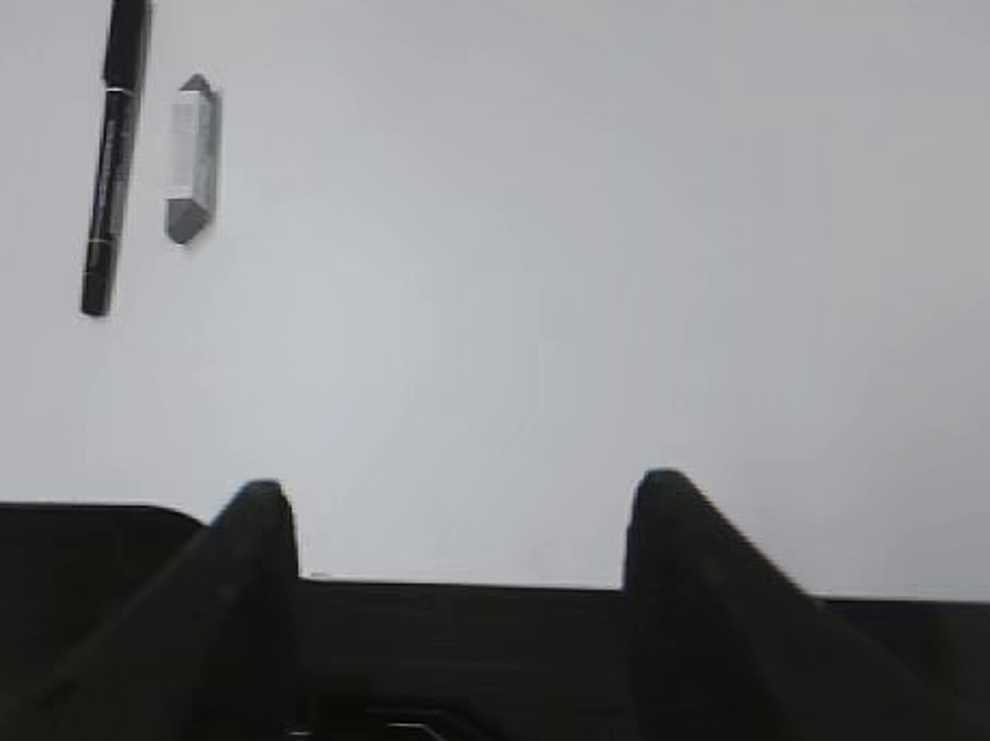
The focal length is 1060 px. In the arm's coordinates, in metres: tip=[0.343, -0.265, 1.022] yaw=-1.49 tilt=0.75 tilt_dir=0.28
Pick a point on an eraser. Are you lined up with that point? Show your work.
Eraser: at (193, 115)
Where the gripper would land, going straight down: (584, 625)
Gap right in the picture ≈ -0.136 m
Gap up in the picture ≈ 0.186 m
Picture right, in the arm's axes = (cos(yaw), sin(yaw)) = (cos(-1.49), sin(-1.49)) = (0.081, -0.997)
Picture up, in the arm's axes = (-sin(yaw), cos(yaw)) = (0.997, 0.081)
Move = gap right × picture right + gap up × picture up = -0.136 × (0.081, -0.997) + 0.186 × (0.997, 0.081) = (0.174, 0.151) m
Target = tip + move = (0.343, -0.265) + (0.174, 0.151) = (0.517, -0.114) m
Length of the move = √(0.174² + 0.151²) = 0.230 m
Lined up (within 0.02 m)? 0.230 ≥ 0.02, so no
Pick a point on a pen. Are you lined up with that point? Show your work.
Pen: at (130, 7)
Where the gripper would land, going straight down: (584, 625)
Gap right in the picture ≈ -0.167 m
Gap up in the picture ≈ 0.238 m
Picture right, in the arm's axes = (cos(yaw), sin(yaw)) = (cos(-1.49), sin(-1.49)) = (0.081, -0.997)
Picture up, in the arm's axes = (-sin(yaw), cos(yaw)) = (0.997, 0.081)
Move = gap right × picture right + gap up × picture up = -0.167 × (0.081, -0.997) + 0.238 × (0.997, 0.081) = (0.224, 0.186) m
Target = tip + move = (0.343, -0.265) + (0.224, 0.186) = (0.567, -0.079) m
Length of the move = √(0.224² + 0.186²) = 0.291 m
Lined up (within 0.02 m)? 0.291 ≥ 0.02, so no
